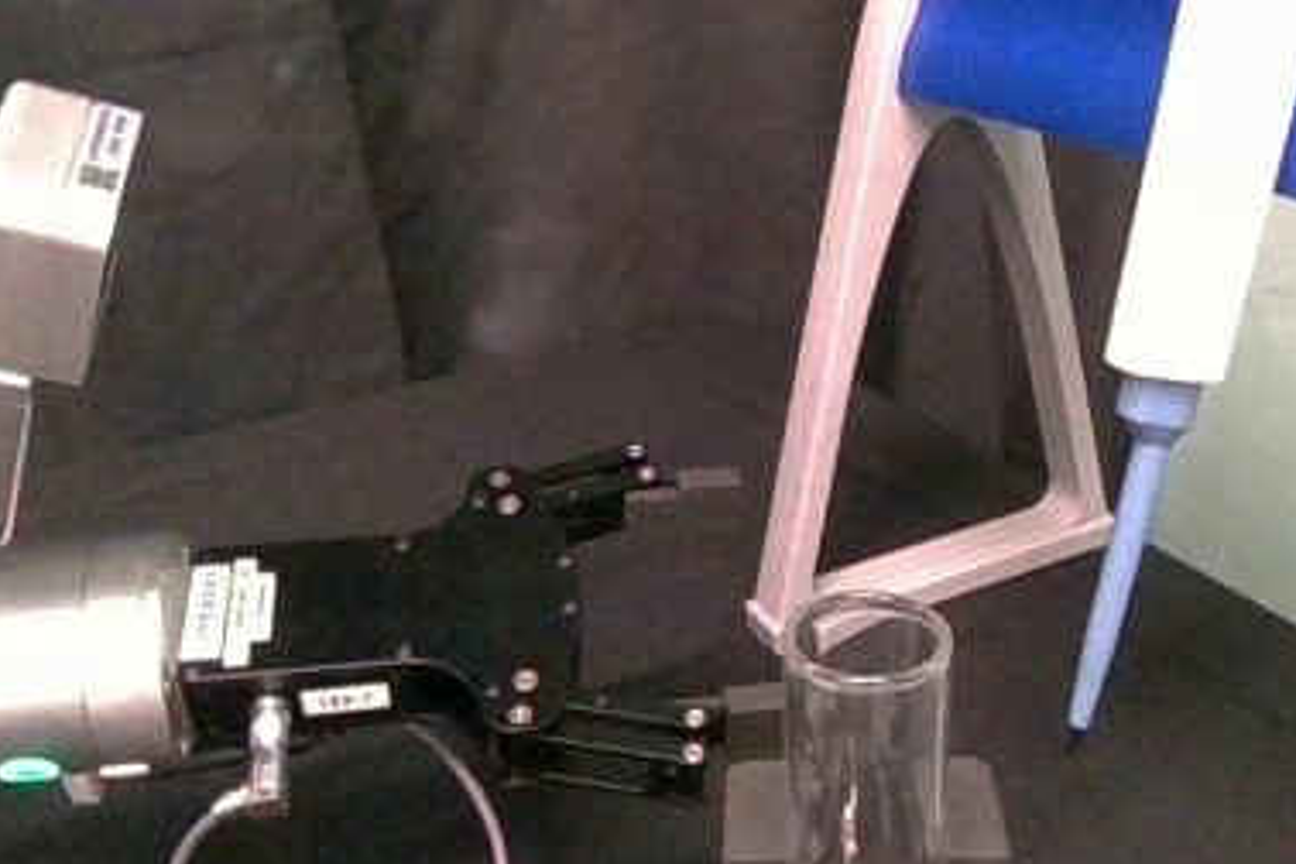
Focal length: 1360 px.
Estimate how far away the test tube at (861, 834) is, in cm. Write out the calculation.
Physical span ≈ 1.6 cm
Opposite edges: (793, 836), (941, 833)
Span in the image = sqrt((941 - 793)^2 + (836 - 833)^2) = 148 px
Distance from the camera = focal length * physical span / span in the image = 1360 * 1.6 / 148 = 14.7 cm
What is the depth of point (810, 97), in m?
0.801
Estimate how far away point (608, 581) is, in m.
0.571
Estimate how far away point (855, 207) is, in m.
0.468
